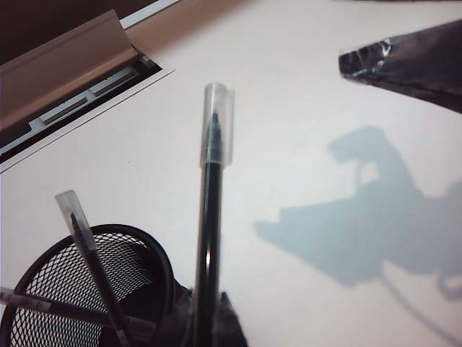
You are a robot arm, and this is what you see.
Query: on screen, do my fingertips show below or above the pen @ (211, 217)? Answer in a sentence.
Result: The fingertips appear below the pen @ (211, 217) in the picture.
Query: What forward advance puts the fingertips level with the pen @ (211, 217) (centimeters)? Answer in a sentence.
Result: The approach depth from the fingertips to the pen @ (211, 217) is about 2.5 centimeters.
